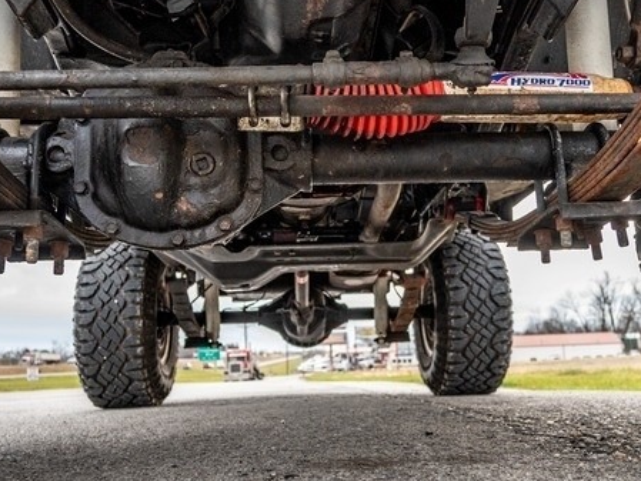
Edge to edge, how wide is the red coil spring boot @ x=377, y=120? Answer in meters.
approximately 0.064 m
